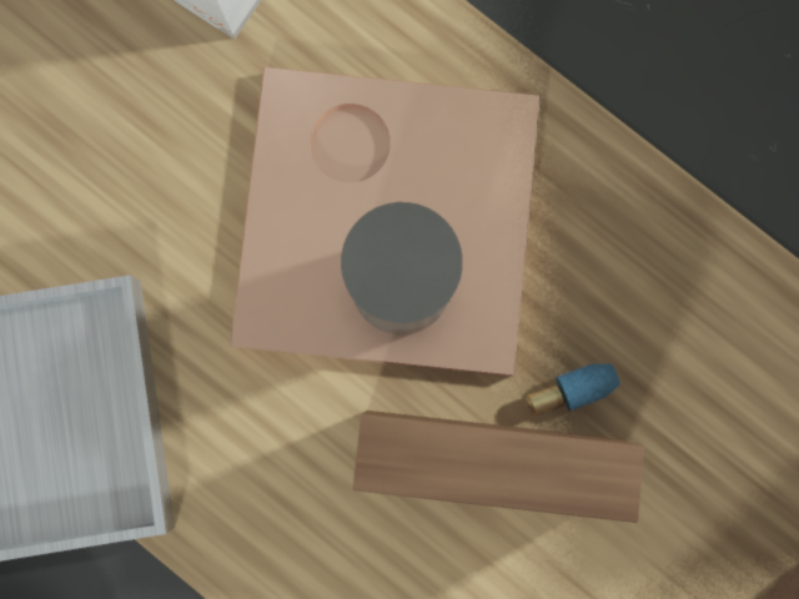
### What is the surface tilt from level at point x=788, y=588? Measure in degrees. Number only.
90

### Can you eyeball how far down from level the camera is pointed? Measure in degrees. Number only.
85

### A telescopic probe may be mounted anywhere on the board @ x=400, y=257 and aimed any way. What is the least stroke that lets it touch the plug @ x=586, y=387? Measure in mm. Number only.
9

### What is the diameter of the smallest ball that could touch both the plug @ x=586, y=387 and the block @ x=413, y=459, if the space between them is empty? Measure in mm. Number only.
5

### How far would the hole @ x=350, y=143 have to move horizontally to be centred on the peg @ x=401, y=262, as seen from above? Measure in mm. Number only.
59

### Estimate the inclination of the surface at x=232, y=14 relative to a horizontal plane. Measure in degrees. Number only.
90

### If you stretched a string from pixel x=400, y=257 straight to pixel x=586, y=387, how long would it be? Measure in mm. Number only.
103

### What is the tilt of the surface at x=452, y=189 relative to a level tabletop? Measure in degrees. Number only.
0

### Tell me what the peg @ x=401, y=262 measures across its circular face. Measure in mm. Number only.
39

